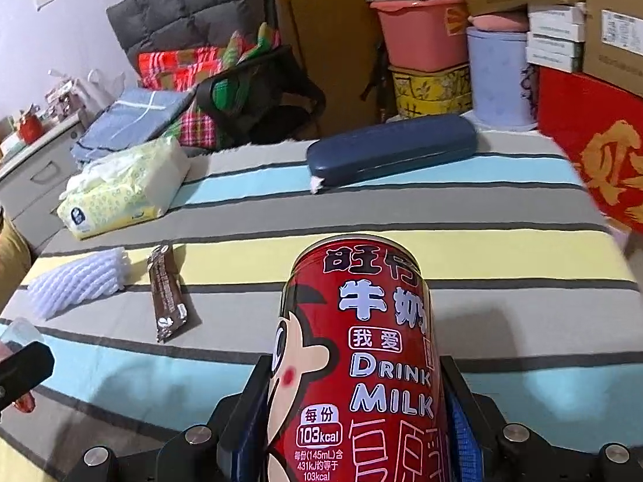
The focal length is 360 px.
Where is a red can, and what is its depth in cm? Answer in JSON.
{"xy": [358, 419], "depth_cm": 7.1}
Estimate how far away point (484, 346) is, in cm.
16.2
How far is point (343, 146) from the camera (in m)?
0.280
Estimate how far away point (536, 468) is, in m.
0.060
